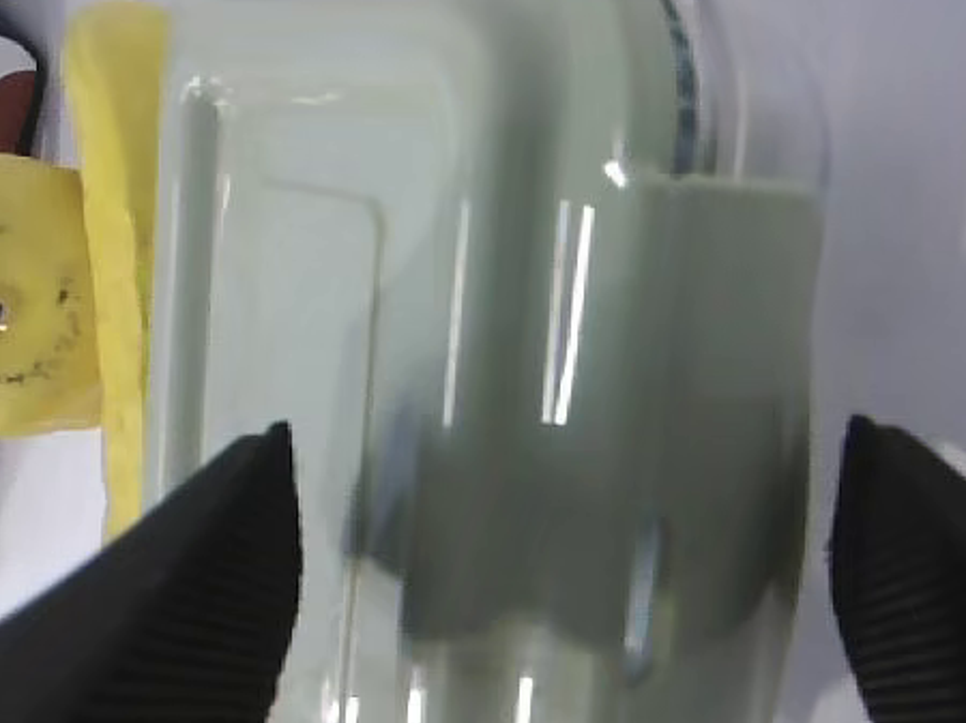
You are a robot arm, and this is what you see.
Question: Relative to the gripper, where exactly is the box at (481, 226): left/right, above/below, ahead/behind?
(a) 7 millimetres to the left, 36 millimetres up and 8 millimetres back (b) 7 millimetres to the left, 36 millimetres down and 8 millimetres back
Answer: a

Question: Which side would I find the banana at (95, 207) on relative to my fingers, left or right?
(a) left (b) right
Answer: a

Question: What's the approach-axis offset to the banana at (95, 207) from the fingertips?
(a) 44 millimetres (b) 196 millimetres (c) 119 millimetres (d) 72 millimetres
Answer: c

